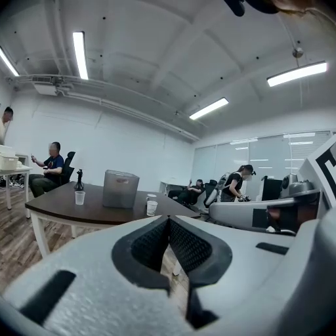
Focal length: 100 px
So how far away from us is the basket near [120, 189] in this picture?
Estimated at 0.62 metres.
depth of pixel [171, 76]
It's roughly 2.27 metres from the lens.
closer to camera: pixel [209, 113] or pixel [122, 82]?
Pixel [122, 82] is closer to the camera.
